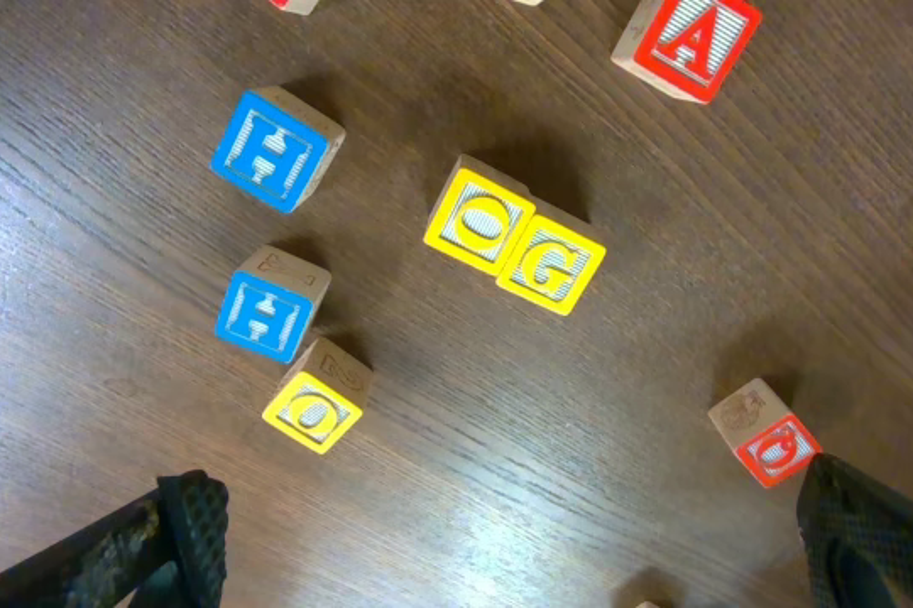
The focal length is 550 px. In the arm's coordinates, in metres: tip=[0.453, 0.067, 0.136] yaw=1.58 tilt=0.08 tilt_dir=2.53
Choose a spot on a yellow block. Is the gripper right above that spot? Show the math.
Yellow block: at (553, 262)
Going straight down, the gripper lands at: (479, 276)
Offset right in the image ≈ 0.027 m
Offset up in the image ≈ 0.006 m
Image right, in the arm's axes = (cos(yaw), sin(yaw)) = (cos(1.58), sin(1.58)) = (-0.009, 1.000)
Image up, in the arm's axes = (-sin(yaw), cos(yaw)) = (-1.000, -0.009)
Move = offset right × image right + offset up × image up = 0.027 × (-0.009, 1.000) + 0.006 × (-1.000, -0.009) = (-0.006, 0.027) m
Goal = tip + move = (0.453, 0.067) + (-0.006, 0.027) = (0.447, 0.094) m
Length of the move = √((-0.006)² + 0.027²) = 0.028 m
Lined up (within 0.02 m)? 0.028 ≥ 0.02, so no
